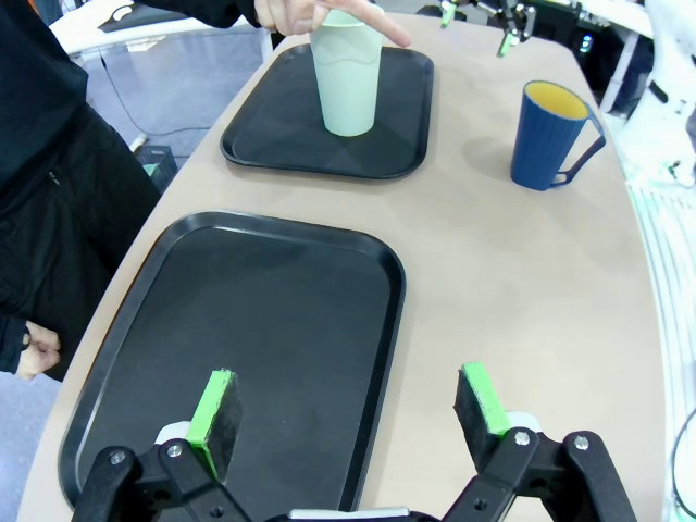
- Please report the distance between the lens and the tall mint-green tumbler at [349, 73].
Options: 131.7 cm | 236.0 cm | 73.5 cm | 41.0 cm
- 41.0 cm
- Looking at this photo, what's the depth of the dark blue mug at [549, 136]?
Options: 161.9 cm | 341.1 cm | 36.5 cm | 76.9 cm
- 36.5 cm
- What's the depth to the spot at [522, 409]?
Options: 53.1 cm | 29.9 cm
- 29.9 cm
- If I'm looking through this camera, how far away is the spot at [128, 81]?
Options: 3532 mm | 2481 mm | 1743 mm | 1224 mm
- 2481 mm
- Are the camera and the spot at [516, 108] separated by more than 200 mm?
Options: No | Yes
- Yes
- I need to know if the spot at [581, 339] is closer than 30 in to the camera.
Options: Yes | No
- Yes
